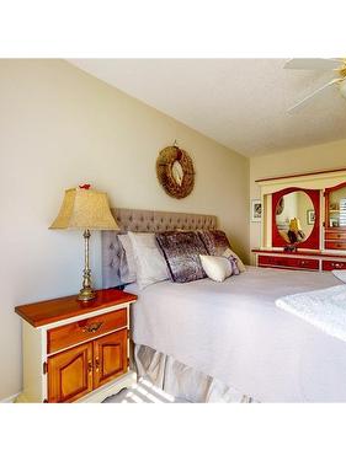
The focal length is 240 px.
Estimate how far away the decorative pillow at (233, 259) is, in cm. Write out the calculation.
Opposite edges: (226, 248), (242, 273)
True span ≈ 29.4 cm
Span in pixels = √((242 - 226)² + (273 - 248)²) = 30 px
Depth = focal length · true span / span in pixels = 240 · 29.4 / 30 = 235.2 cm
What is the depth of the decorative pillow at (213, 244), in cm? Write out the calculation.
Opposite edges: (197, 231), (230, 247)
True span ≈ 36.6 cm
Span in pixels = √((230 - 197)² + (247 - 231)²) = 37 px
Depth = focal length · true span / span in pixels = 240 · 36.6 / 37 = 237.4 cm
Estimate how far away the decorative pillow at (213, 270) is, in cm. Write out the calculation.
Opposite edges: (201, 266), (232, 266)
True span ≈ 24.9 cm
Span in pixels = 232 - 201 = 31 px
Depth = focal length · true span / span in pixels = 240 · 24.9 / 31 = 192.8 cm
